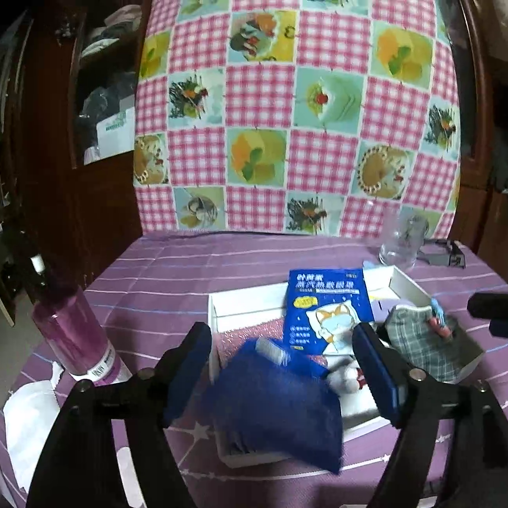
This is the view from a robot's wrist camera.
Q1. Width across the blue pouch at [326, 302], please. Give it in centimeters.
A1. 9.7cm

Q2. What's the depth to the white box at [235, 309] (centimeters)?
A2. 29.4cm

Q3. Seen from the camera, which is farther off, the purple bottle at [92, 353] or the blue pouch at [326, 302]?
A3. The blue pouch

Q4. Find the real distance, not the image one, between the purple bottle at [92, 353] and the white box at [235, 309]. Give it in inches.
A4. 7.2in

